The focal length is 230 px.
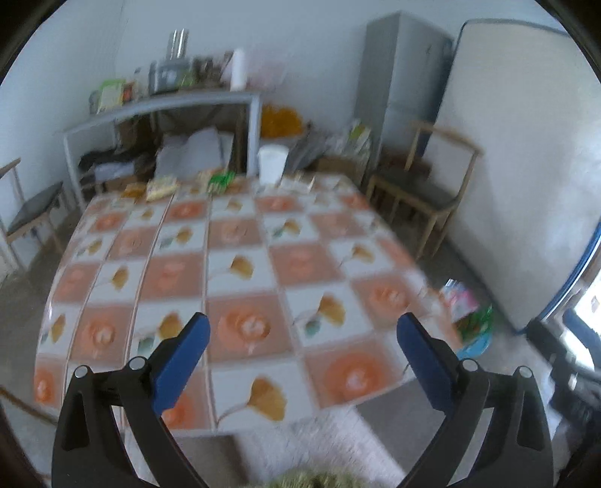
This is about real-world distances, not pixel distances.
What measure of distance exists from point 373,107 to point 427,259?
4.208ft

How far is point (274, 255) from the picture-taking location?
1.178 feet

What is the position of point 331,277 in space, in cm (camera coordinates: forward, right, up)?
(33.3, 4.4, -3.6)

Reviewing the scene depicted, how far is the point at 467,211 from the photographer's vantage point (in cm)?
116.3

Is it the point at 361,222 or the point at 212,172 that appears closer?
the point at 361,222

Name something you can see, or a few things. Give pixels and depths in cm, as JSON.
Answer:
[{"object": "yellow wrapper", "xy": [162, 187], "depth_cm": 47.4}, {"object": "white cup", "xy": [272, 163], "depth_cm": 51.6}, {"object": "tabletop", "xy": [240, 270], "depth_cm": 32.2}, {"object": "chair", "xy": [420, 187], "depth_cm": 92.3}, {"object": "green wrapper", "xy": [220, 179], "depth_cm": 49.3}]

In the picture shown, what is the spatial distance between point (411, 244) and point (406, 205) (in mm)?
383

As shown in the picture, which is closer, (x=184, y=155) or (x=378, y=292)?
(x=378, y=292)

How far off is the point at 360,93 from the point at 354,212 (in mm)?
1880

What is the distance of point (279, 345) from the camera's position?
0.238 metres

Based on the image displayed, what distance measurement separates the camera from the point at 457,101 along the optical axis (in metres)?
1.100

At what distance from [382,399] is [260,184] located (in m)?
0.740

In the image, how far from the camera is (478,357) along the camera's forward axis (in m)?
0.696

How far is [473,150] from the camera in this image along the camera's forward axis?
2.532 feet

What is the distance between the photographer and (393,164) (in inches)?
50.14

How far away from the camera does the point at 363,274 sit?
1.126ft

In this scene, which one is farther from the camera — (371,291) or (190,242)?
(190,242)

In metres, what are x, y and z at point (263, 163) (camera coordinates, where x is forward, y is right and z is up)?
(0.519, -0.088, 0.212)
